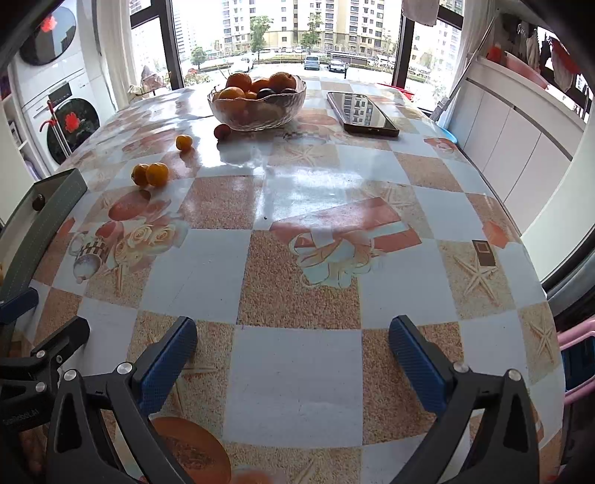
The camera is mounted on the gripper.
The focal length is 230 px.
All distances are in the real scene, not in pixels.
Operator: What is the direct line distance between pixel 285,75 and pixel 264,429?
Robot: around 340 mm
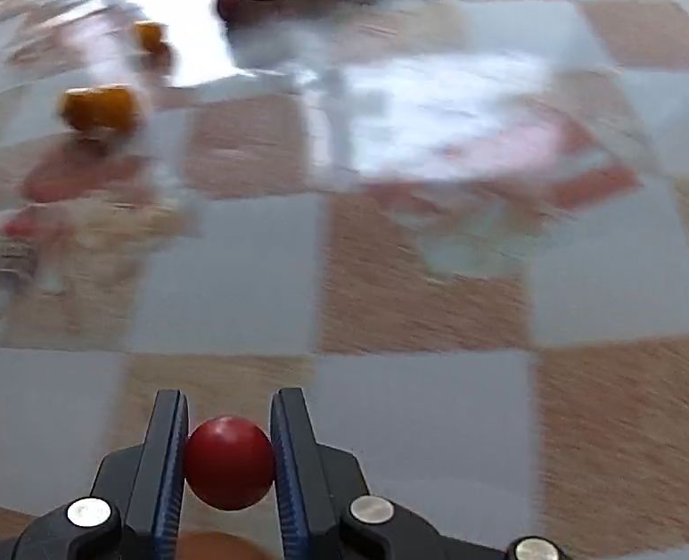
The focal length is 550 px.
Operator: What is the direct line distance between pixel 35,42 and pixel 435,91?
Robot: around 299 mm
